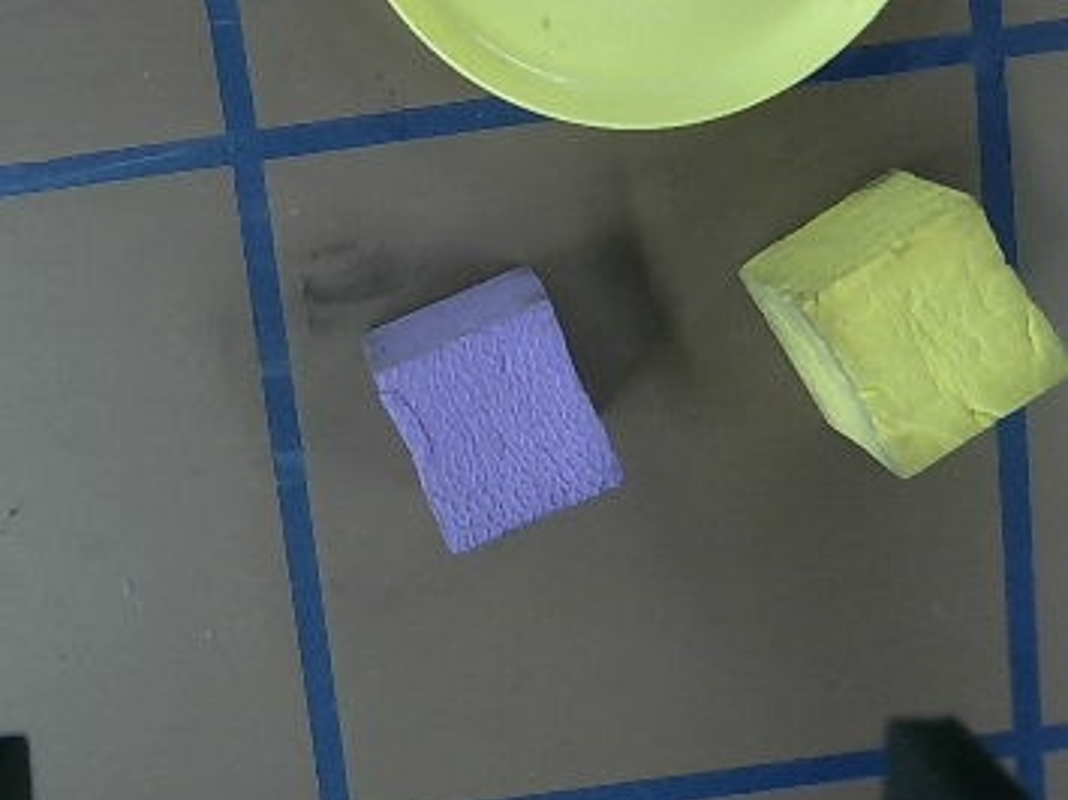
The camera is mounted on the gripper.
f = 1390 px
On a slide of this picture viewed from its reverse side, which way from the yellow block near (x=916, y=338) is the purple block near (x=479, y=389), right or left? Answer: Right.
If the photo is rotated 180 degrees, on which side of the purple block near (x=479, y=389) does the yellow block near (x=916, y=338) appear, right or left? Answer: Left.
